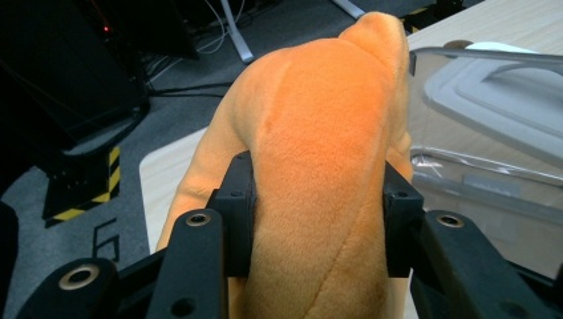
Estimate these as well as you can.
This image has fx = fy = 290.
Which one is closer to the lens, the spot at pixel x=526, y=166 or the spot at pixel x=25, y=197, in this image?
The spot at pixel x=526, y=166.
Could you estimate how far the plush toy at pixel x=318, y=166 is from the camera in mm? Not visible? Then just say "N/A".
80 mm.
Tell me if the spot at pixel x=211, y=88 is beyond 4000 mm from the camera. Write 1 for yes and 0 for no.
0
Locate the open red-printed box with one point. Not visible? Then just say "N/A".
N/A
